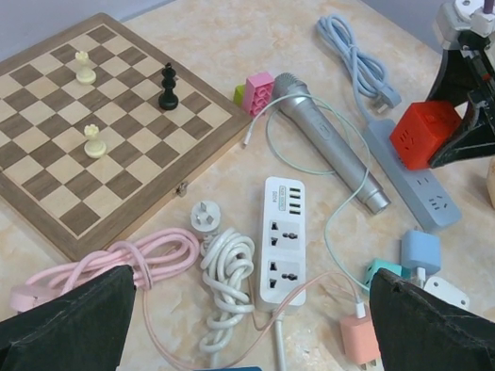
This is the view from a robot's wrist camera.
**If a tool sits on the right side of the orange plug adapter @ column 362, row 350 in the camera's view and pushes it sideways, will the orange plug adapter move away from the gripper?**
No.

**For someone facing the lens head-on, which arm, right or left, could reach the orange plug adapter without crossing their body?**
Left.

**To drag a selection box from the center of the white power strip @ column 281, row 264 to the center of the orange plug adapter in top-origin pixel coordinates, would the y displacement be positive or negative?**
Positive.

